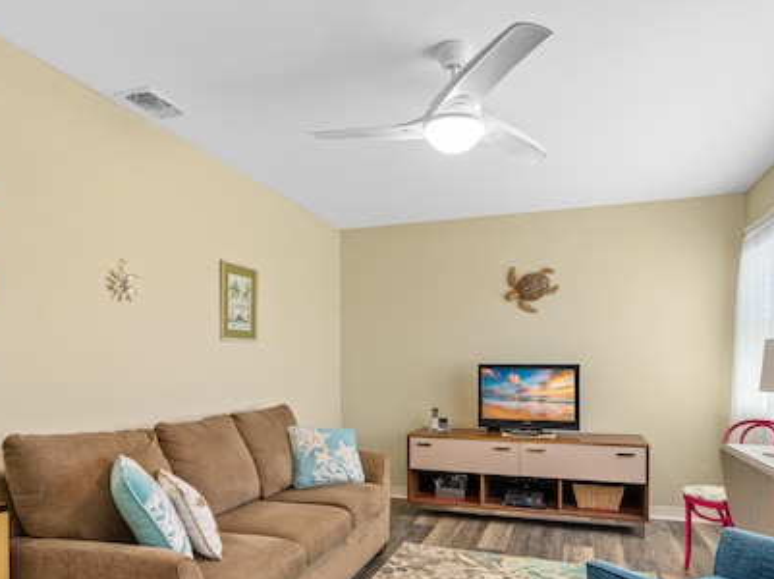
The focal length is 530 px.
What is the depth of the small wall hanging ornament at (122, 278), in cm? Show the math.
Edge pixels: (121, 259), (121, 302)
Physical size ≈ 23.0 cm
Apparent size = 302 - 259 = 43 px
Depth = focal length * physical size / apparent size = 530 * 23.0 / 43 = 283.5 cm
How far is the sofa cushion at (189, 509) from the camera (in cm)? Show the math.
Edge pixels: (170, 471), (217, 560)
Physical size ≈ 40.7 cm
Apparent size = sqrt((217 - 170)^2 + (560 - 471)^2) = 101 px
Depth = focal length * physical size / apparent size = 530 * 40.7 / 101 = 213.6 cm
